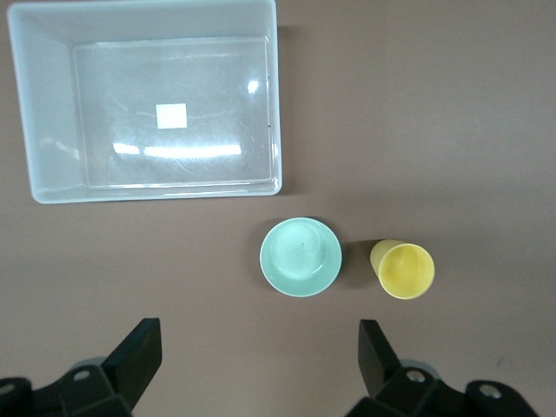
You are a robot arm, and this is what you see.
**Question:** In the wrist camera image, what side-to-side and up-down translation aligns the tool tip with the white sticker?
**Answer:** left: 157 mm, up: 178 mm

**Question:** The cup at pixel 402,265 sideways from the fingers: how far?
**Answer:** right: 198 mm

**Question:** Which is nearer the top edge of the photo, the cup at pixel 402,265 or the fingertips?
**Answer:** the cup at pixel 402,265

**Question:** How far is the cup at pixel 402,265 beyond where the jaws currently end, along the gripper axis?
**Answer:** 352 mm

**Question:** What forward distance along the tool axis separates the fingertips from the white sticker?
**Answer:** 361 mm

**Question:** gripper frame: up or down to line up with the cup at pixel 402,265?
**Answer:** down

